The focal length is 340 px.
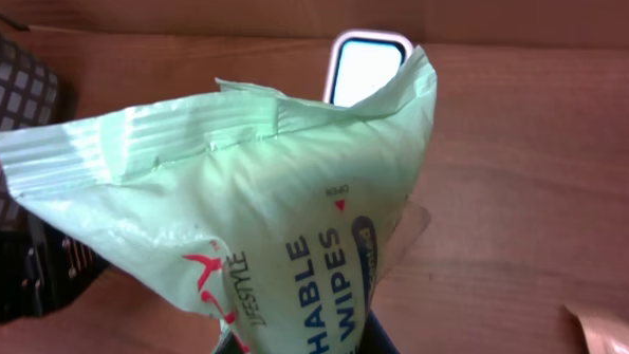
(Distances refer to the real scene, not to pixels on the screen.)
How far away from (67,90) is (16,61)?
121 millimetres

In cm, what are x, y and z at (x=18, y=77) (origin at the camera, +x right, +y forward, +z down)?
(-41.3, 46.7, -13.9)

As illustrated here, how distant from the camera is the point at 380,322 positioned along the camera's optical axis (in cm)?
38.0

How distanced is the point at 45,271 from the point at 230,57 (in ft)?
1.278

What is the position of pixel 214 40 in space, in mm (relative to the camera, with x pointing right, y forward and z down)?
(-157, 534, -214)

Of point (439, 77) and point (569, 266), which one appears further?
point (439, 77)

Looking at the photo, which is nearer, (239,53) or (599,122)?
(599,122)

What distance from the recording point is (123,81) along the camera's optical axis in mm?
559

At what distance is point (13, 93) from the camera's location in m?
0.461

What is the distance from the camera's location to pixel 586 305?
0.340 metres

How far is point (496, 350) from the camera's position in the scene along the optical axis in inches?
13.71

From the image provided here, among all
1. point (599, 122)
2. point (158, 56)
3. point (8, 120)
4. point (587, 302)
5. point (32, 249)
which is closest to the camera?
point (32, 249)

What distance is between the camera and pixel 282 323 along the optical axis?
0.204ft

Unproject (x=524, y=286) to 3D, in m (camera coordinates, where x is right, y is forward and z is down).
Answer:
(0.218, 0.356, 0.114)

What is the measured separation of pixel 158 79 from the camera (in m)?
0.542

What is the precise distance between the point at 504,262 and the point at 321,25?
0.369 m

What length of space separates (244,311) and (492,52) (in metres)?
0.465

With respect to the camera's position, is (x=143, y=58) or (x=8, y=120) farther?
(x=143, y=58)

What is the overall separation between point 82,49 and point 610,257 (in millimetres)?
817

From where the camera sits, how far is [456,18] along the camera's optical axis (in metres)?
0.403

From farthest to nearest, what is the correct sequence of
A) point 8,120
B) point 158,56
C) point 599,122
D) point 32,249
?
point 158,56 > point 8,120 > point 599,122 > point 32,249

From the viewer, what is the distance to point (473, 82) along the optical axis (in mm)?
420

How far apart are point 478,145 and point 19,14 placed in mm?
821
